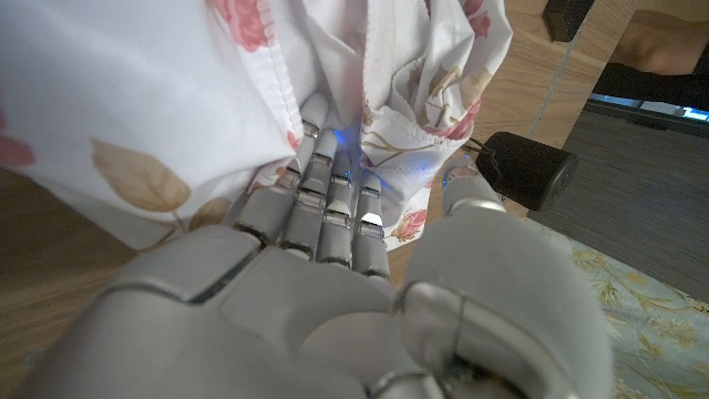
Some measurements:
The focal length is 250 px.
**Please tell me the depth of the spot at pixel column 589, row 16 as seen from the camera. Report lengths in centimeters.**
34.3 cm

**Is the spot at pixel column 509, row 87 less than 50 cm out from the lens? Answer yes or no.**
Yes

**Say the depth of the spot at pixel column 553, row 145. Report lengths in centimeters.**
48.6 cm

**I'd like to know which is nearer the camera: the spot at pixel column 537, row 21 or the spot at pixel column 316, row 91.**
The spot at pixel column 316, row 91

